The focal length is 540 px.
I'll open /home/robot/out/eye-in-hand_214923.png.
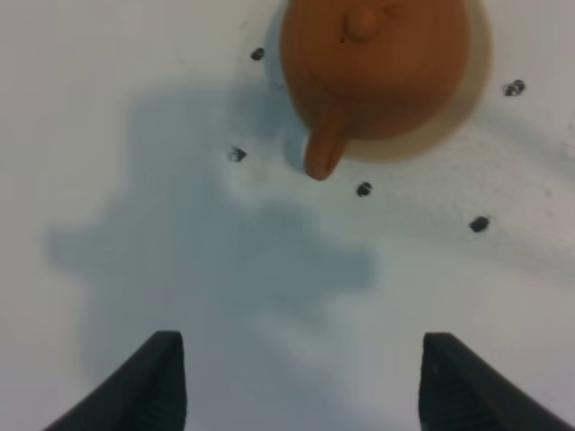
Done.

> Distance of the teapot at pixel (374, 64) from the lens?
23.0 cm.
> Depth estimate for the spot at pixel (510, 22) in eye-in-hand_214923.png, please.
27.6 cm.
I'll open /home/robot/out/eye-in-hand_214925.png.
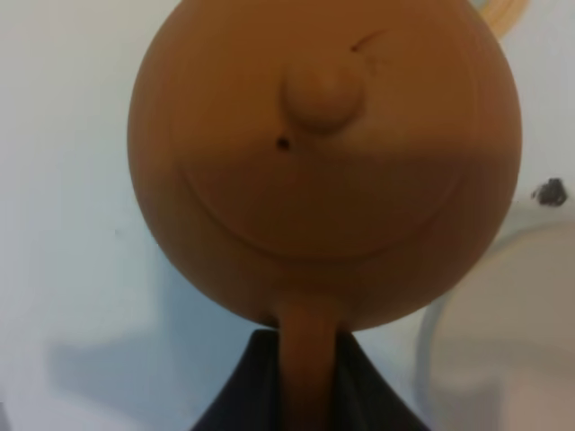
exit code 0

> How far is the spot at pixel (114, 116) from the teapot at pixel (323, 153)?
17.4 cm.
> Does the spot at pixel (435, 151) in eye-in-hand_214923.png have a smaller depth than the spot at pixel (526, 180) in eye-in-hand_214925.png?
No.
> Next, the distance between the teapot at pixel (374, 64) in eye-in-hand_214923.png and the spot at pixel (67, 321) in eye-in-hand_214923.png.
26.5 cm.
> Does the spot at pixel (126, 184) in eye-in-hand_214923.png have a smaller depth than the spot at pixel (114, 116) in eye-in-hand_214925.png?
No.
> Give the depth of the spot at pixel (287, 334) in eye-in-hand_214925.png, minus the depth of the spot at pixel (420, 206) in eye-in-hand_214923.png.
-20.1 cm.
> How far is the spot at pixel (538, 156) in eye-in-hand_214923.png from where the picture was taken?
27.7 cm.
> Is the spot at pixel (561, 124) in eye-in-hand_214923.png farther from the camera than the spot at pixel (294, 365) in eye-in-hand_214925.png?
Yes.
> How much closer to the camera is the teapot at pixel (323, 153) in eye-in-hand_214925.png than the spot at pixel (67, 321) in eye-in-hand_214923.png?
27.5 cm.
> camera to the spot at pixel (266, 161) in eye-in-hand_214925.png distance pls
9.3 cm.
